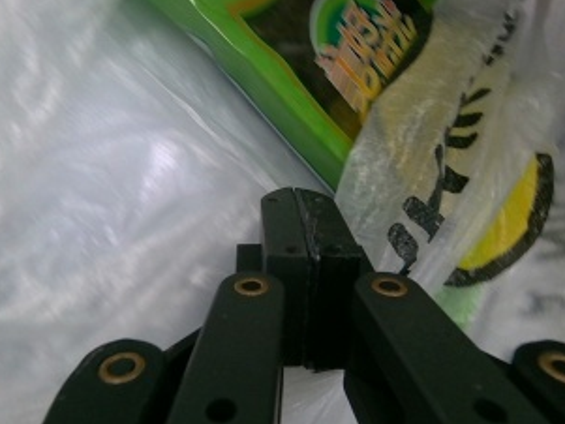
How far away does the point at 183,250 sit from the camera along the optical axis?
0.365ft

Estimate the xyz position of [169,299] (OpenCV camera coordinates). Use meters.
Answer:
(-0.030, 0.023, 0.106)

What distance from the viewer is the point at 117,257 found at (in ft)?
0.334

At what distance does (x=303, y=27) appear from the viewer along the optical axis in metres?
0.130

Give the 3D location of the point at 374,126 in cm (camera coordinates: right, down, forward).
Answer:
(2.9, -2.7, 13.2)

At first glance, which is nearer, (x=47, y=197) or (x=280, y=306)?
(x=280, y=306)

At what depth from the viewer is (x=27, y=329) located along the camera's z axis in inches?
3.46

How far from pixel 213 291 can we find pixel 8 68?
0.079m

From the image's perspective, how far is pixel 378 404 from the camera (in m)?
0.070

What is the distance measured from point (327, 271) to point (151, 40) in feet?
0.298

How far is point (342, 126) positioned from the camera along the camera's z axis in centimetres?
12.8

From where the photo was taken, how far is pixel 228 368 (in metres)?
0.055

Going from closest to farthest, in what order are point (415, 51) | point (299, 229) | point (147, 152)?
point (299, 229) < point (147, 152) < point (415, 51)

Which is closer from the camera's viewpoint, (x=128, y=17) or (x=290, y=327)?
(x=290, y=327)

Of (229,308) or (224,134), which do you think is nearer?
(229,308)

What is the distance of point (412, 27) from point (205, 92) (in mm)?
87

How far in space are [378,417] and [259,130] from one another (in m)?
0.094

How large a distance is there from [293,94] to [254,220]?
0.127ft

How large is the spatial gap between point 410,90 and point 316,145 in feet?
0.163

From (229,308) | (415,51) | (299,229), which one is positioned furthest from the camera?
(415,51)

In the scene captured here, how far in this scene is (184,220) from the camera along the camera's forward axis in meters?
0.114

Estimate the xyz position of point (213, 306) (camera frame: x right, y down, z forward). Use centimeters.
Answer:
(-1.2, 1.6, 6.8)

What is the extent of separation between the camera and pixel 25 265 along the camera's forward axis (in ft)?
0.297
